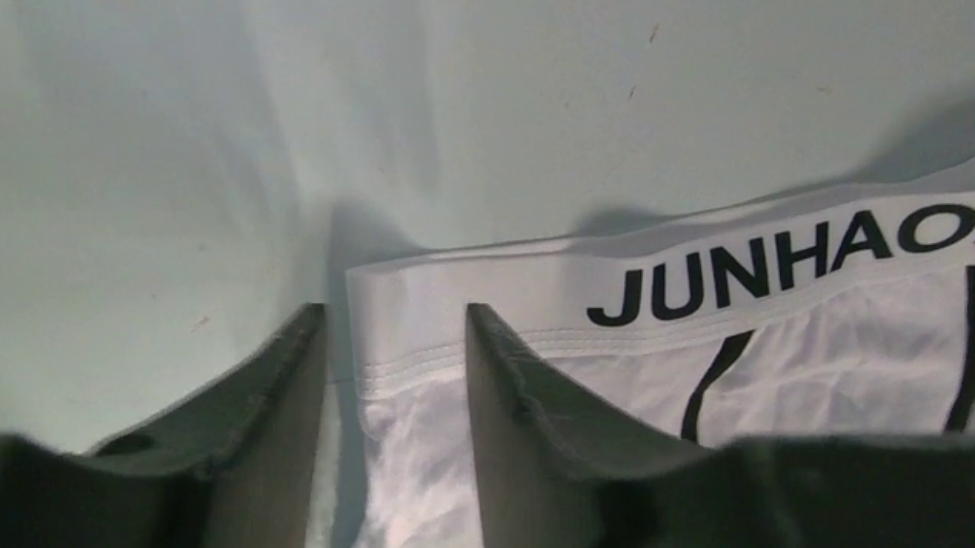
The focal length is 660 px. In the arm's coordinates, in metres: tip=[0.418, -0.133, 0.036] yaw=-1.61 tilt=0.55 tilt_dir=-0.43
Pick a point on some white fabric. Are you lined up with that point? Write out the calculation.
White fabric: pixel (848, 365)
Going straight down, the gripper lands at: (377, 280)
Offset right in the picture ≈ 0.159 m
Offset up in the picture ≈ -0.050 m
Picture right, in the arm's axes = (cos(yaw), sin(yaw)) = (cos(-1.61), sin(-1.61)) = (-0.039, -0.999)
Picture up, in the arm's axes = (-sin(yaw), cos(yaw)) = (0.999, -0.039)
Move = offset right · picture right + offset up · picture up = 0.159 · (-0.039, -0.999) + (-0.050) · (0.999, -0.039) = (-0.056, -0.157) m
Goal = tip + move = (0.418, -0.133) + (-0.056, -0.157) = (0.362, -0.290) m
Length of the move = √((-0.056)² + (-0.157)²) = 0.167 m
Lined up (within 0.02 m)? 0.167 ≥ 0.02, so no
